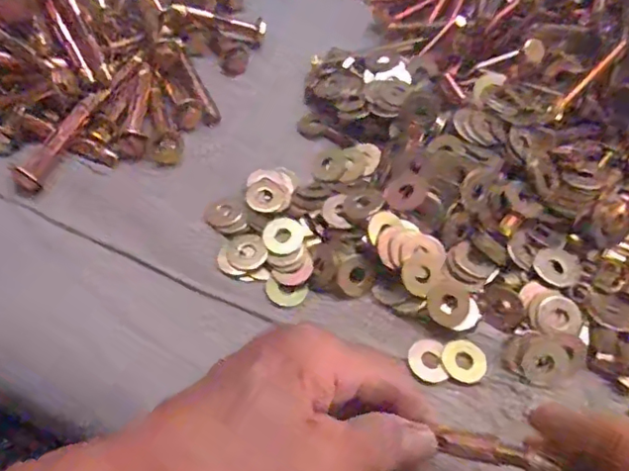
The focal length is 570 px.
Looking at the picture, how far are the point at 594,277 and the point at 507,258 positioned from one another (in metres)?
0.044

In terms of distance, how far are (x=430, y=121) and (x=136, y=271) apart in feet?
0.612

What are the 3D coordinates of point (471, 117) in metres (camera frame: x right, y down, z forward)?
(0.080, -0.061, 0.297)

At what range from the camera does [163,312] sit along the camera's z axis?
1.094ft

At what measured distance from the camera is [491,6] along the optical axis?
0.352m

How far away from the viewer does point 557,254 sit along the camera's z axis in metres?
0.284

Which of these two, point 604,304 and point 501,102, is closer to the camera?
point 604,304

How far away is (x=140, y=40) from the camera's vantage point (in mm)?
361

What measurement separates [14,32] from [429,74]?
23.7 cm

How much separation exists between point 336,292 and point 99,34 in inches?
8.44

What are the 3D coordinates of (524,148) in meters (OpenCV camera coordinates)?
(0.107, -0.044, 0.297)

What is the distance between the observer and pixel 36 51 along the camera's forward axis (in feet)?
1.018

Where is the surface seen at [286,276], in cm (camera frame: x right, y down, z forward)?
(-1.4, 2.1, 28.4)

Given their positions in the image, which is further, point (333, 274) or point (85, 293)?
point (85, 293)

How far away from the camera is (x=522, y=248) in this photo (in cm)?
28.5

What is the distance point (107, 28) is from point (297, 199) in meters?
0.164

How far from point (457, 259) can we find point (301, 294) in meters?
0.078

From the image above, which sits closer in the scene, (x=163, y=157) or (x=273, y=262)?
(x=273, y=262)

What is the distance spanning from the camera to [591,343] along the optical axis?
0.888 feet

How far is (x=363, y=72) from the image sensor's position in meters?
0.344

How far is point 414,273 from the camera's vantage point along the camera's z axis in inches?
10.72
